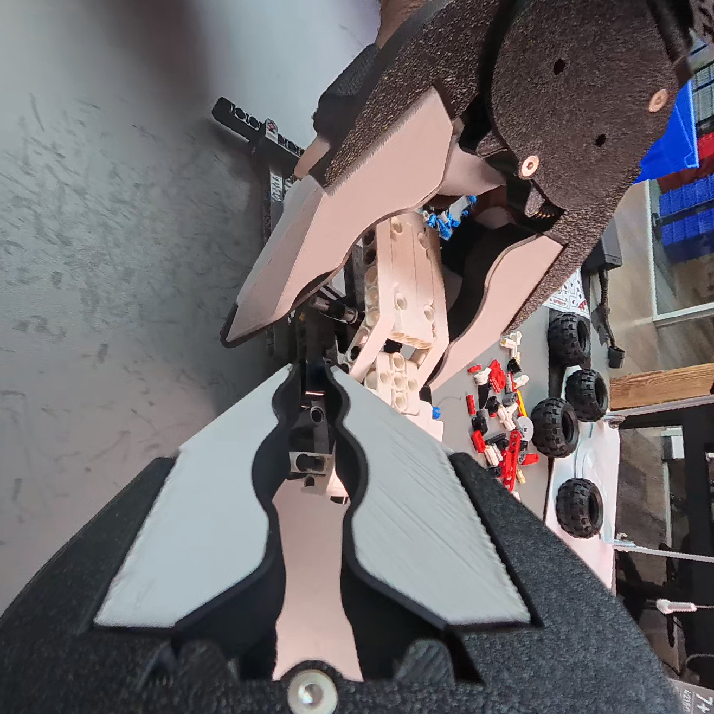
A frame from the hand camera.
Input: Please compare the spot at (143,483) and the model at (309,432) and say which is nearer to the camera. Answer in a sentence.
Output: Weighing the spot at (143,483) against the model at (309,432) for camera distance, the nearer is the spot at (143,483).
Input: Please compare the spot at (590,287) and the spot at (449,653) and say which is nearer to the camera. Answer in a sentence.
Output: Weighing the spot at (590,287) against the spot at (449,653) for camera distance, the nearer is the spot at (449,653).
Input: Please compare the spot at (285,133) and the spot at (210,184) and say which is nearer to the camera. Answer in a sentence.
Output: Weighing the spot at (285,133) against the spot at (210,184) for camera distance, the nearer is the spot at (210,184).
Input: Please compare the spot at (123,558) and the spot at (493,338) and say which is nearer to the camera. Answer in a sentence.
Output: Weighing the spot at (123,558) against the spot at (493,338) for camera distance, the nearer is the spot at (123,558).
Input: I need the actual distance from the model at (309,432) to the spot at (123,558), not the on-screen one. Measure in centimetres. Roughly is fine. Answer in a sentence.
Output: The distance of the model at (309,432) from the spot at (123,558) is about 9 cm.
